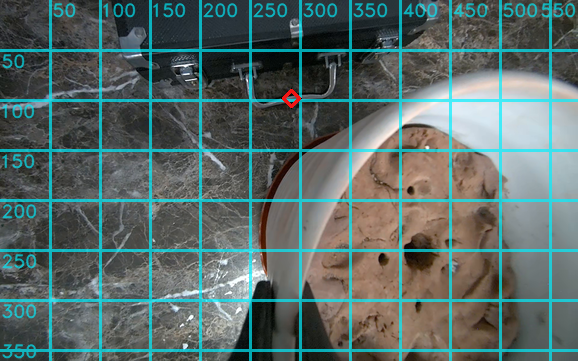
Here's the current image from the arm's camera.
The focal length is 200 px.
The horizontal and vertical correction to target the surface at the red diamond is zero inches to the right and two inches up.
